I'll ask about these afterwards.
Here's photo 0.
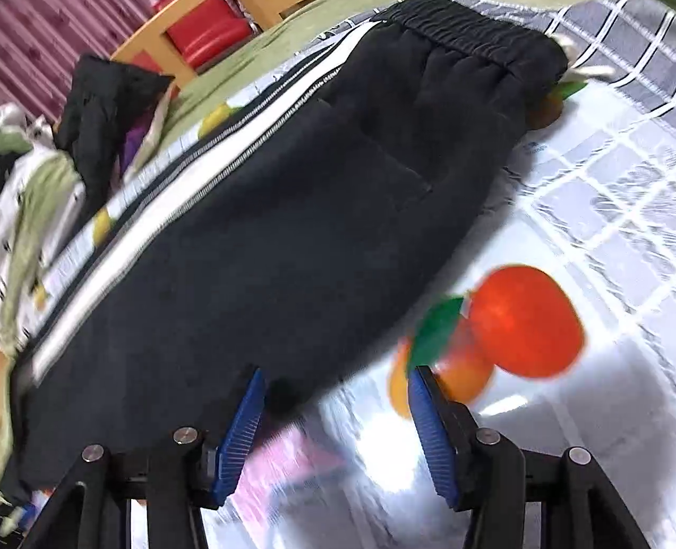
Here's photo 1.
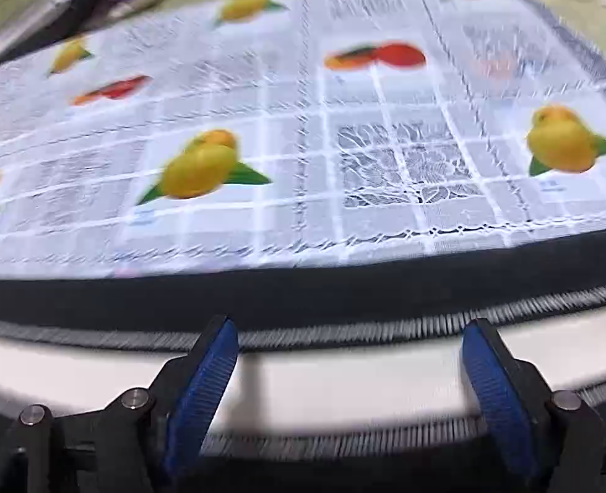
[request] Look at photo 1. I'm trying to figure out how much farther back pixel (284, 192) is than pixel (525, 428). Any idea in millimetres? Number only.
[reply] 147
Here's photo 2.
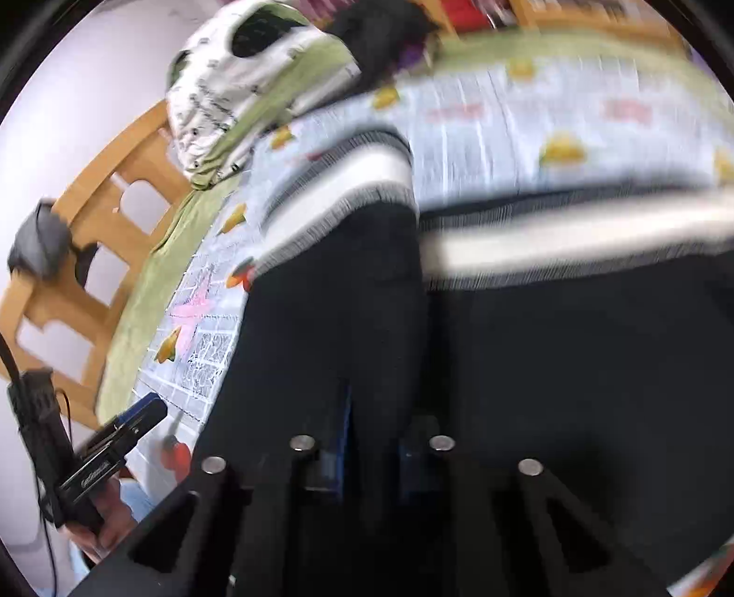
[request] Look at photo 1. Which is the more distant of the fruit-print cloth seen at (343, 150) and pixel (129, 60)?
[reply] pixel (129, 60)
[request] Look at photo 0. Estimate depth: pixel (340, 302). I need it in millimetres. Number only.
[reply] 136
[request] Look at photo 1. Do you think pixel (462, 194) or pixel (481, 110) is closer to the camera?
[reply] pixel (462, 194)
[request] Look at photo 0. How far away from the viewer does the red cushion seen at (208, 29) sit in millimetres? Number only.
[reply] 1308
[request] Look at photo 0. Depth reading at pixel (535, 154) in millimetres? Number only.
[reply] 139
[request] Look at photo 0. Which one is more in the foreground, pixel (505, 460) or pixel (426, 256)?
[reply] pixel (505, 460)
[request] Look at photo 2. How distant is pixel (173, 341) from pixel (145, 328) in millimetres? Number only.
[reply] 201
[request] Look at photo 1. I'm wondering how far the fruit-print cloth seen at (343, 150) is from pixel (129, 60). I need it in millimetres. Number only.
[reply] 285
